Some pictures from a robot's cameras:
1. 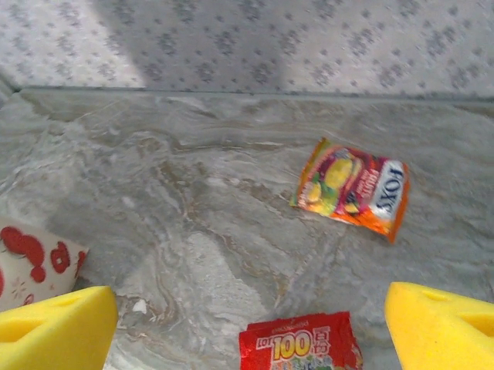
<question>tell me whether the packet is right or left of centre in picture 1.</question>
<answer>right</answer>
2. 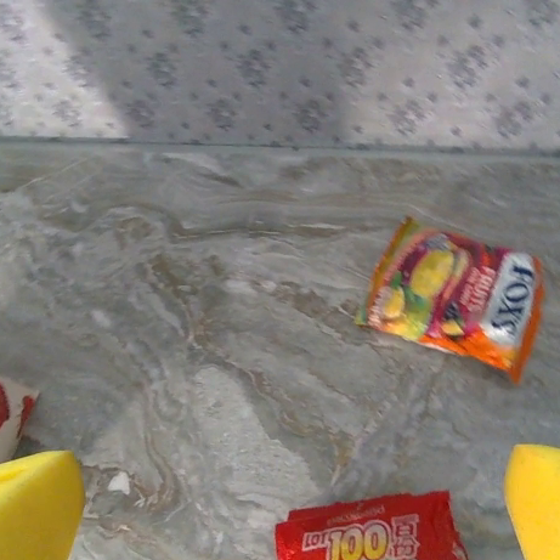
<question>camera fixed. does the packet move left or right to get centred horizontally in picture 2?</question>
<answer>left</answer>
